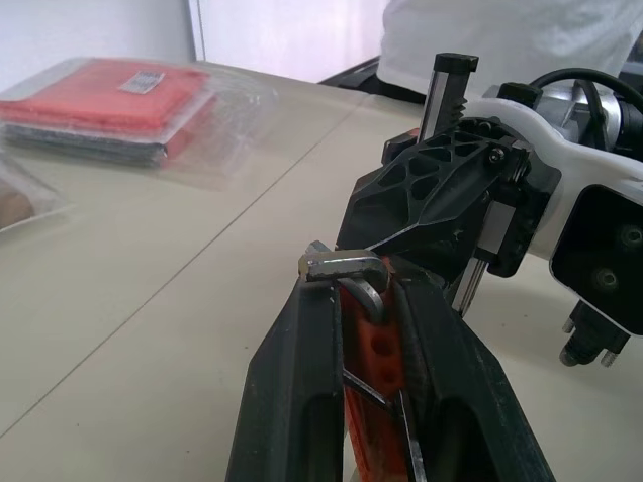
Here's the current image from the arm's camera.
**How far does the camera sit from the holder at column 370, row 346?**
7.7 cm.

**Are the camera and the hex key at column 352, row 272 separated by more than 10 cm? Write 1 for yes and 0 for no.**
0

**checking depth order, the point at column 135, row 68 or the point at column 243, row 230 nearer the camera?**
The point at column 243, row 230.

